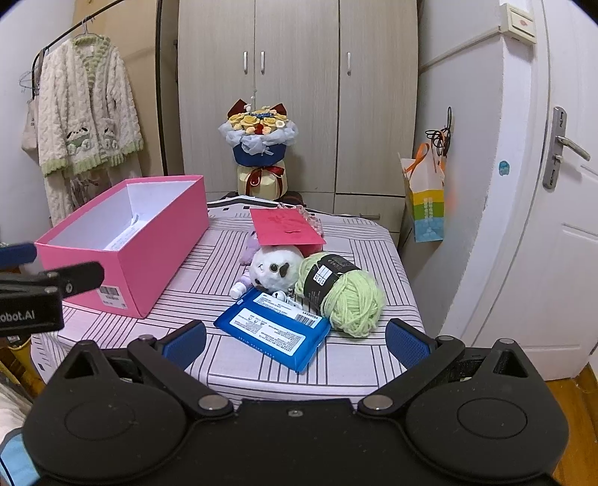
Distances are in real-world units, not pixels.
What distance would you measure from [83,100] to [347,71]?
1.11m

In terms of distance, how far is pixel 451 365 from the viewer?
72 millimetres

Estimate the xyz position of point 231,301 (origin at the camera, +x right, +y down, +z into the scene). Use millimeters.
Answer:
(-90, 56, 384)

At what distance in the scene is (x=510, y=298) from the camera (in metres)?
0.65

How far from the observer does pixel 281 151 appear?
949mm

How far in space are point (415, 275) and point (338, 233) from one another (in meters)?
0.68

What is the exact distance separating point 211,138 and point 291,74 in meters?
0.44

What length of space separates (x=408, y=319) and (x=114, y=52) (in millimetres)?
1529

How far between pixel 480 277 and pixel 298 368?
628mm

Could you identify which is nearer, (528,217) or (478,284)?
(528,217)

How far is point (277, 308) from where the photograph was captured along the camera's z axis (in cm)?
35.6

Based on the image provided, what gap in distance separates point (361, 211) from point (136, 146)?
1120 millimetres

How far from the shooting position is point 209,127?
1.08 meters

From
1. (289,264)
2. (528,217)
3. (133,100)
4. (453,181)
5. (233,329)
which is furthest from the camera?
(133,100)

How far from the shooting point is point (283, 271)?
1.231 ft

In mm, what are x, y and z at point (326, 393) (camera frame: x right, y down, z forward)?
(33, 138, 272)

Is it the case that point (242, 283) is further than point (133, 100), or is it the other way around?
point (133, 100)

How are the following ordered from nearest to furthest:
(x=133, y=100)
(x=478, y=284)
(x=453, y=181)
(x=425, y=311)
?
1. (x=478, y=284)
2. (x=453, y=181)
3. (x=425, y=311)
4. (x=133, y=100)

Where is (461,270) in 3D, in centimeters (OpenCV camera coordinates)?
(46.0, 2.5, 68.7)

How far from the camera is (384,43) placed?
0.85 metres

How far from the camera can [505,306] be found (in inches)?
26.23

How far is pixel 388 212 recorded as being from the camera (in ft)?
4.16

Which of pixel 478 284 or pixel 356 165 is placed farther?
pixel 356 165
